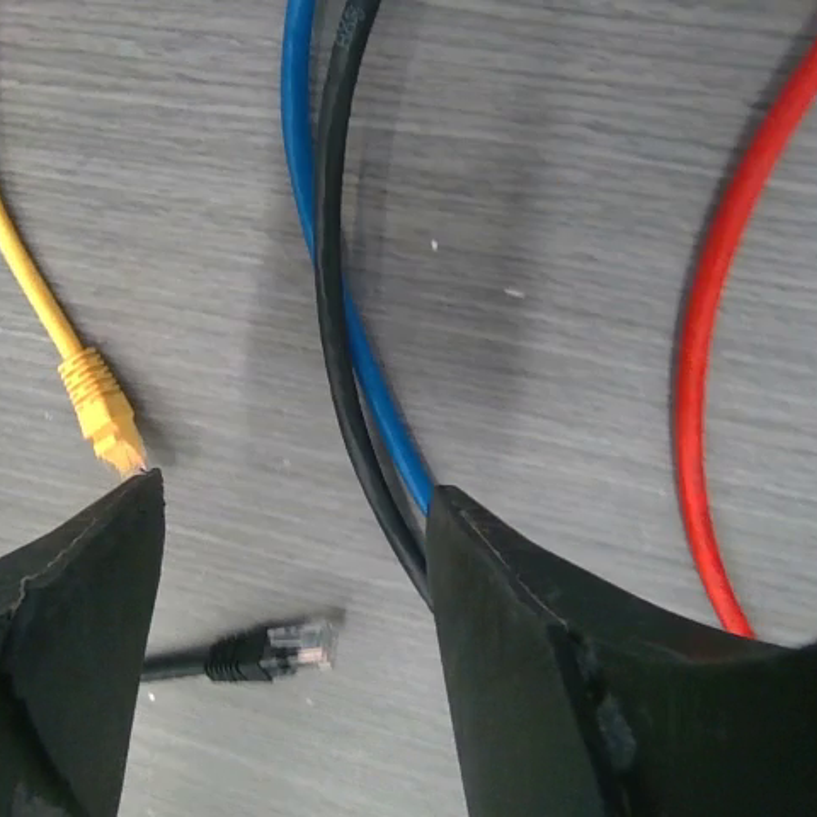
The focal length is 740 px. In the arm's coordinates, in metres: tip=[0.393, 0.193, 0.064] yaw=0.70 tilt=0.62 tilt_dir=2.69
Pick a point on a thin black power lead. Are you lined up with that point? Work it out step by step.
Thin black power lead: at (365, 460)
Going straight down, the gripper lands at: (334, 429)
Offset right in the image ≈ 0.008 m
Offset up in the image ≈ -0.007 m
Image right, in the arm's axes = (cos(yaw), sin(yaw)) = (cos(0.70), sin(0.70)) = (0.765, 0.644)
Image up, in the arm's axes = (-sin(yaw), cos(yaw)) = (-0.644, 0.765)
Move = offset right * image right + offset up * image up = 0.008 * (0.765, 0.644) + (-0.007) * (-0.644, 0.765) = (0.011, 0.000) m
Target = tip + move = (0.393, 0.193) + (0.011, 0.000) = (0.404, 0.193) m
Distance to move = sqrt(0.011^2 + 0.000^2) = 0.011 m
Lined up (within 0.02 m)? 0.011 < 0.02, so yes
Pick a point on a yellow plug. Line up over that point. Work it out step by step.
Yellow plug: at (94, 392)
Going straight down, the gripper lands at: (334, 429)
Offset right in the image ≈ -0.066 m
Offset up in the image ≈ 0.006 m
Image right, in the arm's axes = (cos(yaw), sin(yaw)) = (cos(0.70), sin(0.70)) = (0.765, 0.644)
Image up, in the arm's axes = (-sin(yaw), cos(yaw)) = (-0.644, 0.765)
Move = offset right * image right + offset up * image up = -0.066 * (0.765, 0.644) + 0.006 * (-0.644, 0.765) = (-0.054, -0.038) m
Target = tip + move = (0.393, 0.193) + (-0.054, -0.038) = (0.339, 0.155) m
Distance to move = sqrt((-0.054)^2 + (-0.038)^2) = 0.066 m
Lined up already (within 0.02 m)? 0.066 >= 0.02, so no
